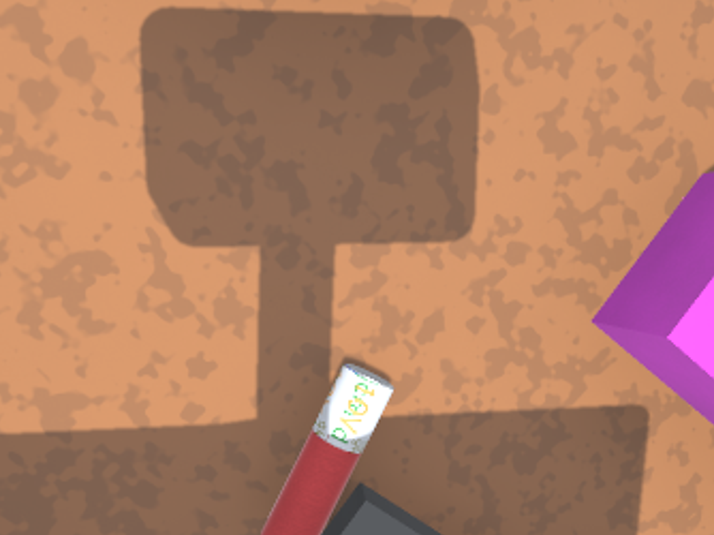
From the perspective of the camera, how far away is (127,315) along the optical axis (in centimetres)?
14.3

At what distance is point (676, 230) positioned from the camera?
0.151m

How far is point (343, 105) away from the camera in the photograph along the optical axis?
0.487 ft

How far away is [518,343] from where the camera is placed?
0.507ft

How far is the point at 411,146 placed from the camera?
15.0 cm

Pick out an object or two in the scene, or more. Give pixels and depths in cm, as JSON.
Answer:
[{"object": "battery", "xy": [326, 463], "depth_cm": 13.5}]

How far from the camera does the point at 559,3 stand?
0.506 feet

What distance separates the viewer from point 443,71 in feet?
0.496

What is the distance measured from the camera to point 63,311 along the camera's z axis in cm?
14.2
